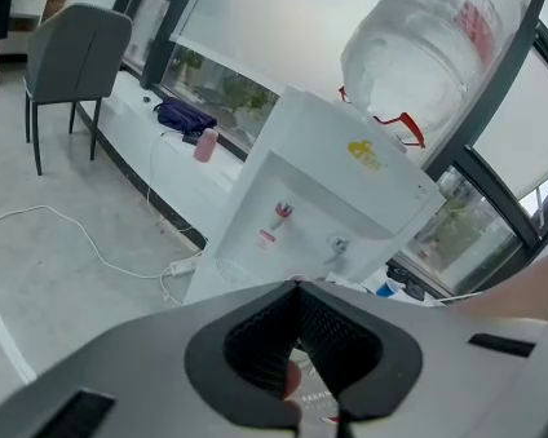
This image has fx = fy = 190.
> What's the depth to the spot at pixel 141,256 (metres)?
0.805 m.
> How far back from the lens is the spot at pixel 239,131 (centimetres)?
105.3 cm.
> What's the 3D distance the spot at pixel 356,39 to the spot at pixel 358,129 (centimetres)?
17.3 cm.
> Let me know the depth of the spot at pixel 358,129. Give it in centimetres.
21.9 cm.
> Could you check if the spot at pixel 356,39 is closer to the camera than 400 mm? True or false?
True.
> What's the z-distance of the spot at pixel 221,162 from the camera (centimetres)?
90.2 cm.
